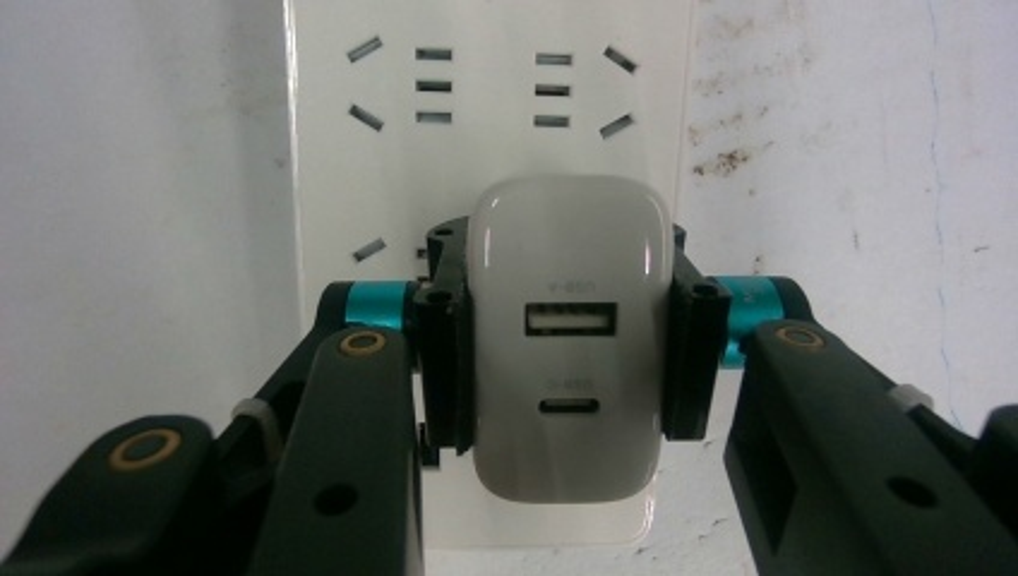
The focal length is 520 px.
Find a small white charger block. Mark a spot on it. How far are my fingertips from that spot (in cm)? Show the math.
Where the fingertips would meet: pixel (549, 317), depth ≈ 11.2 cm
Small white charger block: pixel (570, 246), depth ≈ 8.3 cm
Ahead = object depth − fingertip depth = 8.3 − 11.2 = -2.9 cm
Right of the fingertips ≈ 0.1 cm
Down from the fingertips ≈ -1.3 cm
Total distance = √(ahead² + right² + down²) = √((-2.9)² + 0.1² + (-1.3)²) = 3.2 cm
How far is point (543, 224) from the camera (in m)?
0.08
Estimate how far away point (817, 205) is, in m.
0.15
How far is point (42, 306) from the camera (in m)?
0.14
